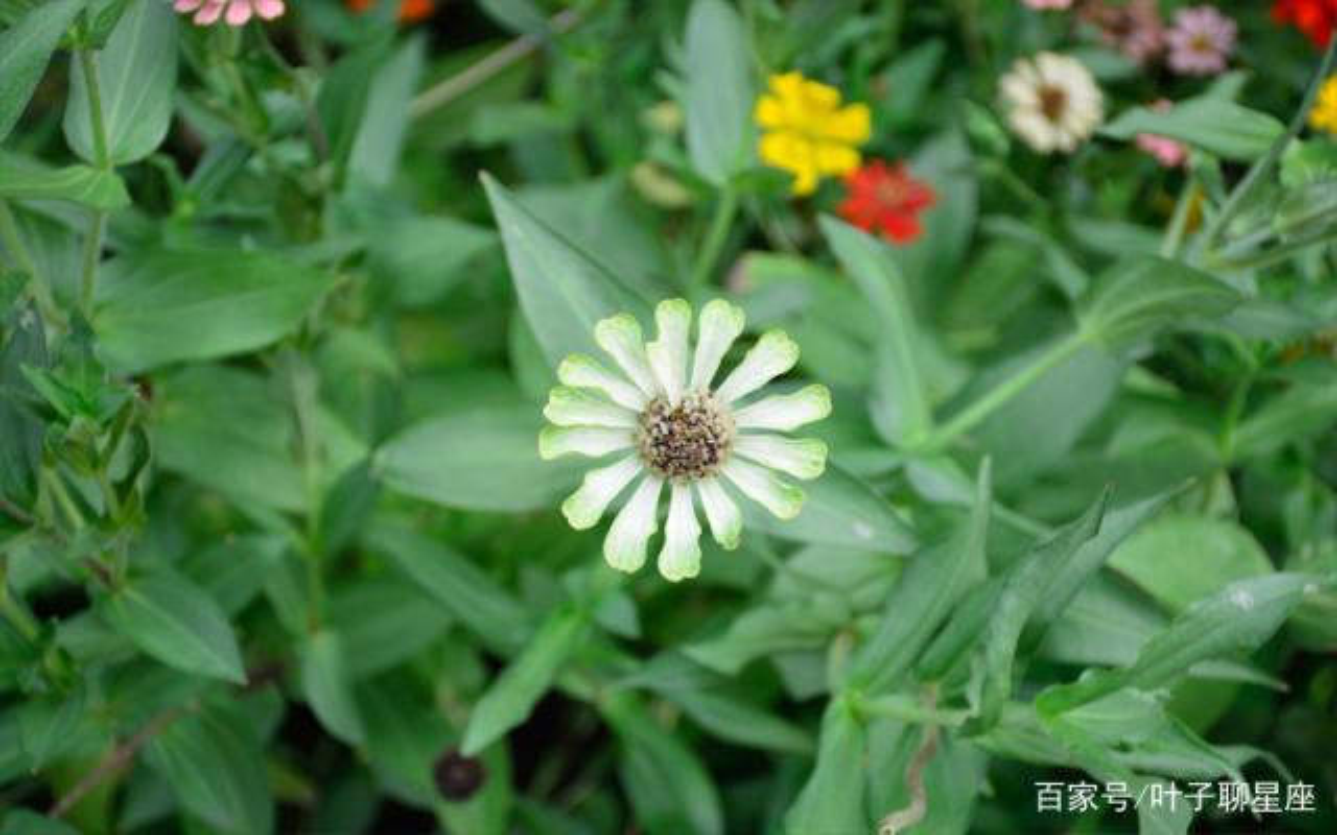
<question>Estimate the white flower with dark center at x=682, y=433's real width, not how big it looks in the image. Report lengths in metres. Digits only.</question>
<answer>0.052</answer>
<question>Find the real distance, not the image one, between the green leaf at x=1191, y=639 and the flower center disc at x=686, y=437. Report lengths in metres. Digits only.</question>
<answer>0.111</answer>
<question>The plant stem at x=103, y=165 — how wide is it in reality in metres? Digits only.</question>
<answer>0.003</answer>
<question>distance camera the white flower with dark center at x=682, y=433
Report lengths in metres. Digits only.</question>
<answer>0.432</answer>
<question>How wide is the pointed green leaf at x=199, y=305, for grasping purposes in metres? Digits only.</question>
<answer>0.025</answer>
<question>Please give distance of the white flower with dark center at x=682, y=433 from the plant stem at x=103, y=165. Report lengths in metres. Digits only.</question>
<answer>0.136</answer>
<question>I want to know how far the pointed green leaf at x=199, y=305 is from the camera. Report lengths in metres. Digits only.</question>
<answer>0.504</answer>
